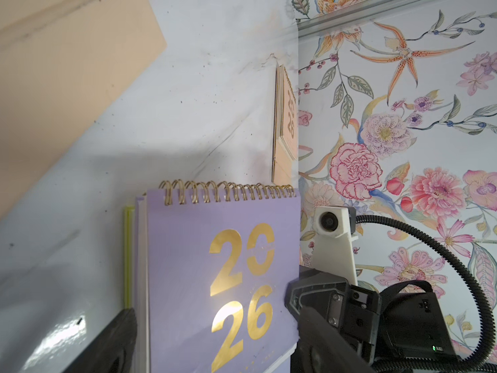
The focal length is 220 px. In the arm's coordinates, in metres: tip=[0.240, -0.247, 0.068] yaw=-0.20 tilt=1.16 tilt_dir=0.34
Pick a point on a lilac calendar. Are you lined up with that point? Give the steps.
Lilac calendar: at (223, 252)
Where the gripper would land if lowered straight down: (165, 307)
Error right in the picture ≈ 0.040 m
Error up in the picture ≈ 0.018 m
Picture right, in the arm's axes = (cos(yaw), sin(yaw)) = (cos(-0.20), sin(-0.20)) = (0.980, -0.199)
Picture up, in the arm's axes = (-sin(yaw), cos(yaw)) = (0.199, 0.980)
Move = error right * picture right + error up * picture up = 0.040 * (0.980, -0.199) + 0.018 * (0.199, 0.980) = (0.043, 0.010) m
Goal = tip + move = (0.240, -0.247) + (0.043, 0.010) = (0.283, -0.237) m
Distance to move = sqrt(0.043^2 + 0.010^2) = 0.044 m
Lined up (within 0.02 m)? 0.044 >= 0.02, so no
